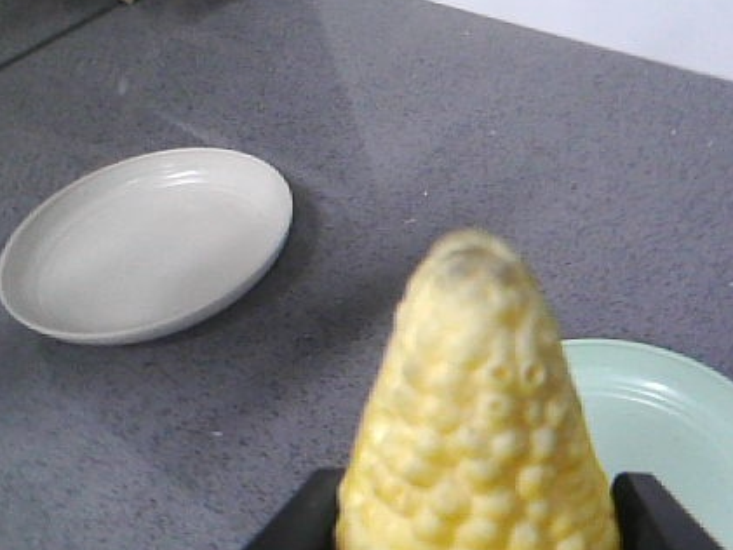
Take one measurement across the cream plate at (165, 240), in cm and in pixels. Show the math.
True size: about 20.1 cm
Endpoints: (0, 296), (292, 198)
Apparent size = sqrt((292 - 0)^2 + (296 - 198)^2) = 308 px
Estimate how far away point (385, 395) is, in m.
0.097
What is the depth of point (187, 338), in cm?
55.6
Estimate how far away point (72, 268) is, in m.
0.610
